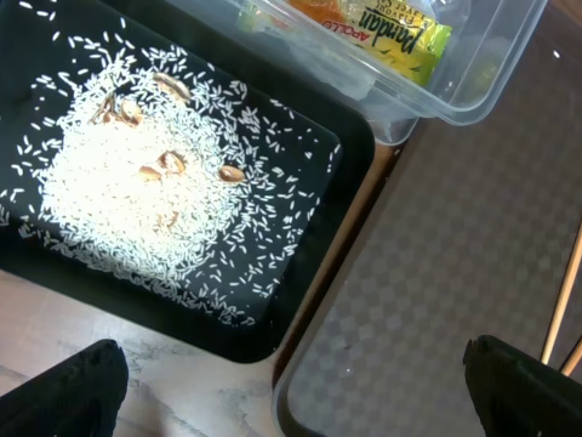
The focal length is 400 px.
closer to camera (the surface at [118, 398] vs the surface at [408, 307]): The surface at [118, 398]
the surface at [392, 386] distance to camera: 0.334 m
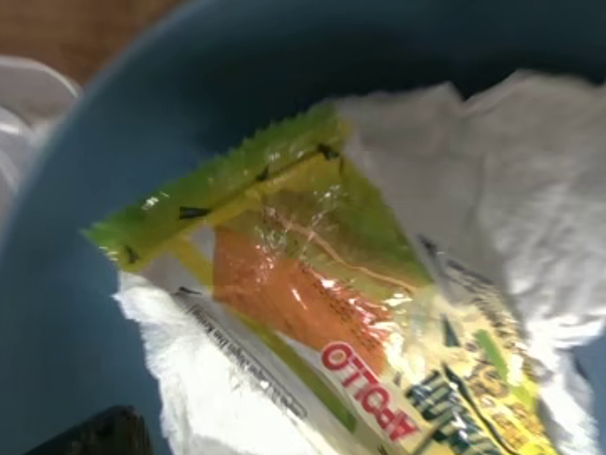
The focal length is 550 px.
the surface at [222, 351] distance to camera: 0.125 m
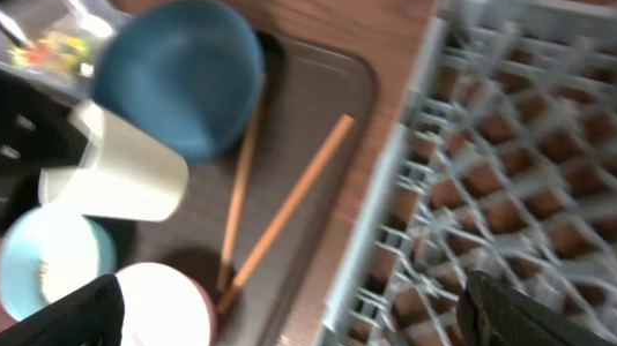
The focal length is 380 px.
the surface at [209, 27] distance to camera: 0.429 m
